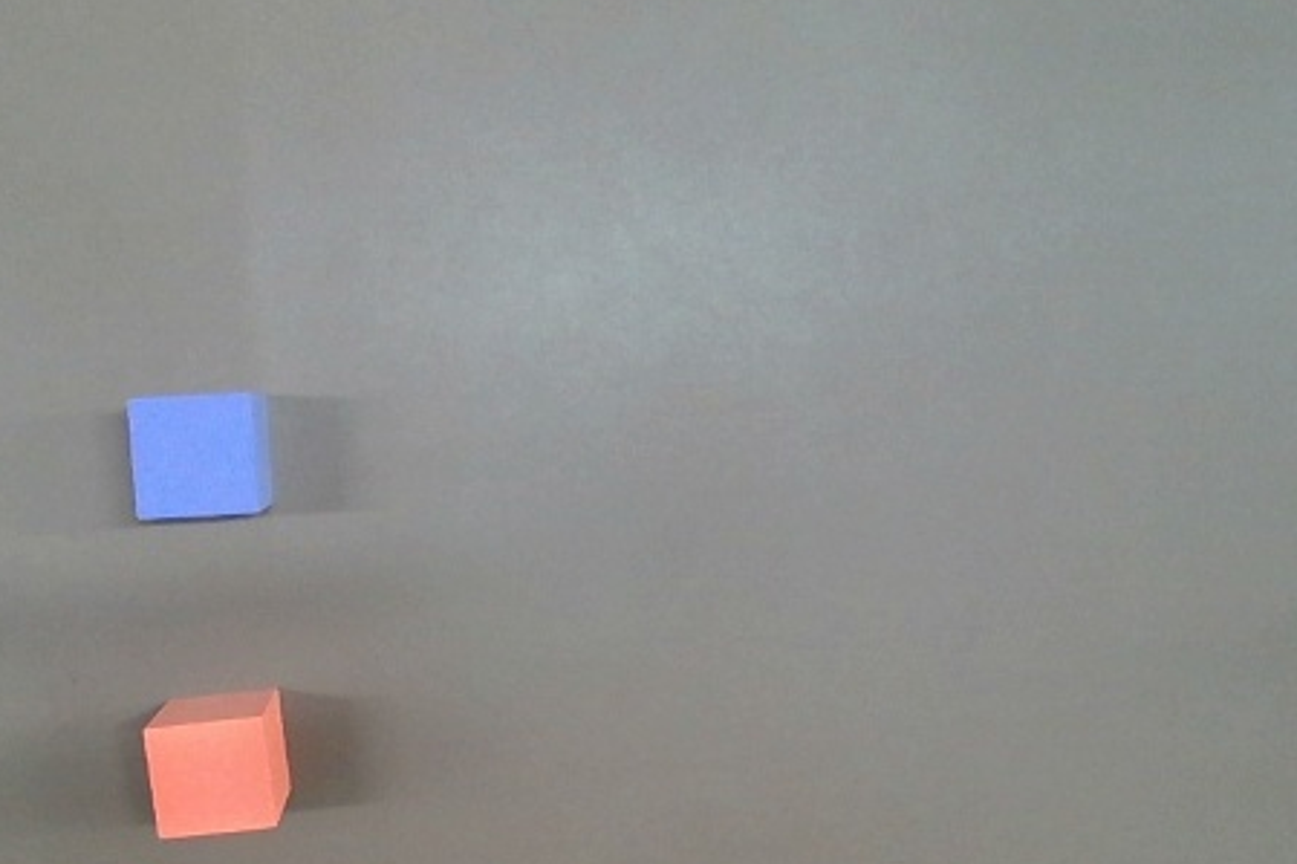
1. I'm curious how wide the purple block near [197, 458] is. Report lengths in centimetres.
around 6.8 centimetres
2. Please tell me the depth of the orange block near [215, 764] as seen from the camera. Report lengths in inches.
around 22.8 inches
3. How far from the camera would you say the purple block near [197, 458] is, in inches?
around 21.9 inches
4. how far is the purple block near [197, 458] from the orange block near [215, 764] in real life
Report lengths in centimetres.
around 15.8 centimetres
